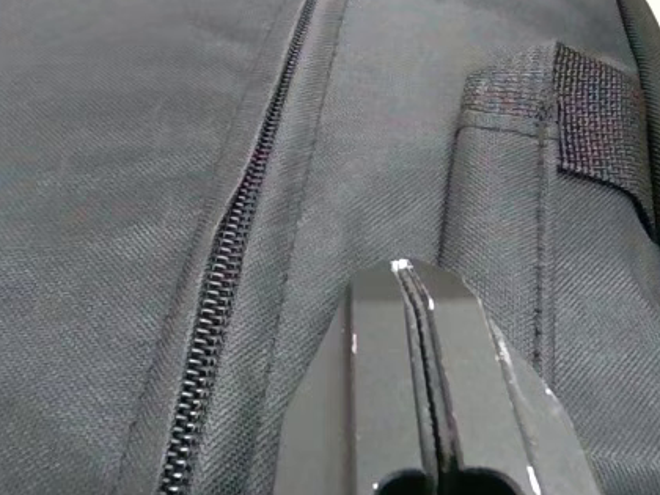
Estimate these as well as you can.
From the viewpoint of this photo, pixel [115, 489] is 3.4 in away.
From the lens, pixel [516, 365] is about 2.8 in away.
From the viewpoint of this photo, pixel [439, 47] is 5.7 in away.
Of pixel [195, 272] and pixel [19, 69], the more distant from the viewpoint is pixel [19, 69].
